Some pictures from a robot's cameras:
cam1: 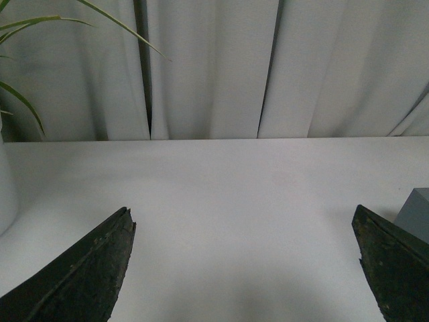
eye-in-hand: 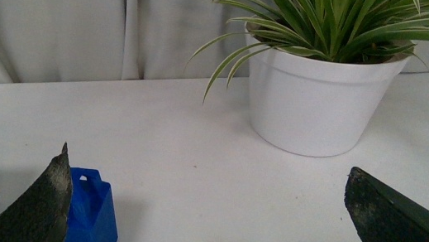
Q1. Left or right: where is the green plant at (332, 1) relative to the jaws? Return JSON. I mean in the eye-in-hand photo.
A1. {"answer": "right"}

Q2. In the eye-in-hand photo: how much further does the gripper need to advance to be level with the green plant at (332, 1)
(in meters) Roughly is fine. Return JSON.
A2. {"answer_m": 0.24}

